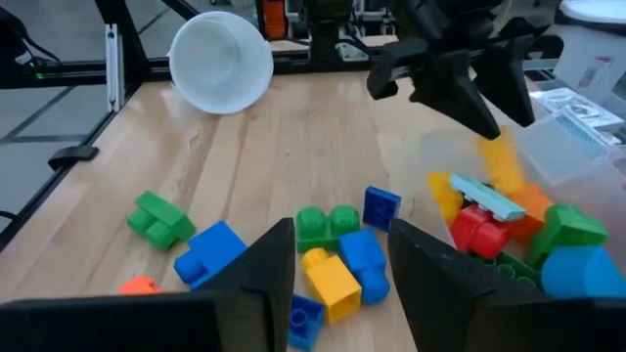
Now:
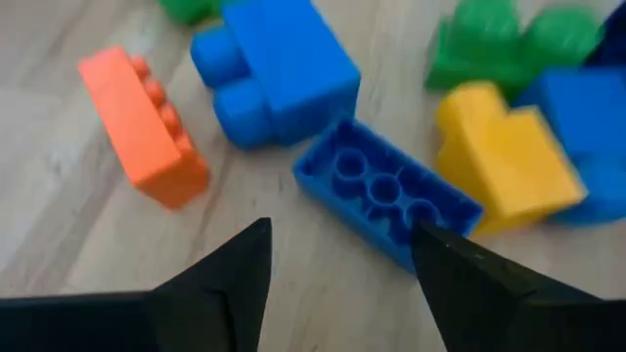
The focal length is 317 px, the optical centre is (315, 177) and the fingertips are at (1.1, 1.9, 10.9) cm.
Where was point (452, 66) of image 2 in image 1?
[303, 242]
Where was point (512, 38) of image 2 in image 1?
[323, 224]
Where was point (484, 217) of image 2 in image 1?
[326, 309]
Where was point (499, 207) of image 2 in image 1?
[326, 302]
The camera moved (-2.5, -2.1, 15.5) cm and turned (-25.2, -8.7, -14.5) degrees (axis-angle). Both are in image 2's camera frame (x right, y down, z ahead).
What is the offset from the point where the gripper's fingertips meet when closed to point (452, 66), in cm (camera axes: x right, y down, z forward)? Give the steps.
In image 1: (303, 242)
Lens distortion: small
Corrected for the turn = (303, 242) rotated by (25.2, 8.7, 14.5) degrees = (354, 103)
Parallax in x = 354 - 452 = -98 px
Pixels from centre = 354 - 315 = 39 px
Depth = (focal length * move right - pixels from centre * move ahead) / parallax = (317 * (-2.5) - 39 * 15.5) / (-98) = (-792.5 - 604.5) / (-98) = -1397 / (-98) = 14.3 cm
Right of the camera = (x - centre x) * depth / focal length = (452 - 315) * 14.3 / 317 = 6.2 cm
Down from the camera = (y - centre y) * depth / focal length = (66 - 177) * 14.3 / 317 = -5.0 cm
From the fingertips = (right, down, depth) - fingertips = (6.2, -5.0, 14.3) - (1.1, 1.9, 10.9) = (5.1, -6.9, 3.4) cm
Between the fingers? no
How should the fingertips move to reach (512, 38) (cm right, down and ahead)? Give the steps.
In image 1: (323, 224)
Lens distortion: small
Corrected for the turn = (323, 224) rotated by (25.2, 8.7, 14.5) degrees = (379, 89)
Parallax in x = 379 - 512 = -133 px
Pixels from centre = 379 - 315 = 64 px
Depth = (focal length * move right - pixels from centre * move ahead) / parallax = (317 * (-2.5) - 64 * 15.5) / (-133) = (-792.5 - 992) / (-133) = -1784.5 / (-133) = 13.4 cm
Right of the camera = (x - centre x) * depth / focal length = (512 - 315) * 13.4 / 317 = 8.3 cm
Down from the camera = (y - centre y) * depth / focal length = (38 - 177) * 13.4 / 317 = -5.9 cm
From the fingertips = (right, down, depth) - fingertips = (8.3, -5.9, 13.4) - (1.1, 1.9, 10.9) = (7.2, -7.8, 2.5) cm
Between the fingers? no
